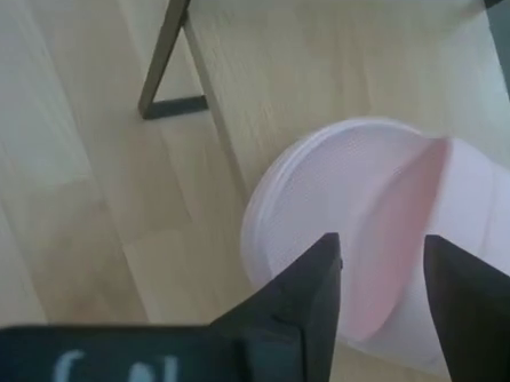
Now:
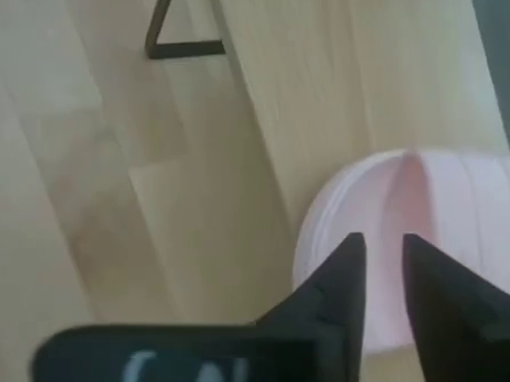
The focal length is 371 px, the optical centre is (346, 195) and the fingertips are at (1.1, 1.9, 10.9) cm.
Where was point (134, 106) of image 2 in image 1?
[127, 173]
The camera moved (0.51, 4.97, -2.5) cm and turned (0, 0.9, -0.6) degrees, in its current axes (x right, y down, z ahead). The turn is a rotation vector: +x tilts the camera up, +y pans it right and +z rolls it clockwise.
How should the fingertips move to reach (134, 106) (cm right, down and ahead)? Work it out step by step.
In image 1: (127, 173)
Lens distortion: small
Corrected for the turn = (127, 173) rotated by (0, -0.9, 0.6) degrees = (119, 170)
Disparity in y = 170 − 106 = 64 px
Pixels from centre = 170 − 195 = -25 px
Depth = (focal length × move down − pixels from centre × move ahead) ÷ disparity = (371 × 4.97 − (-25) × (-2.5)) ÷ 64 = (1843.87 − 62.5) ÷ 64 = 1781.37 ÷ 64 = 27.8 cm
Right of the camera = (x − centre x) × depth ÷ focal length = (134 − 346) × 27.8 ÷ 371 = -15.9 cm
Down from the camera = (y − centre y) × depth ÷ focal length = (106 − 195) × 27.8 ÷ 371 = -6.7 cm
Offset = (right, down, depth) − fingertips = (-15.9, -6.7, 27.8) − (1.1, 1.9, 10.9) = (-17.0, -8.6, 16.9) cm
If I closed now, would that point be between the fingertips? no
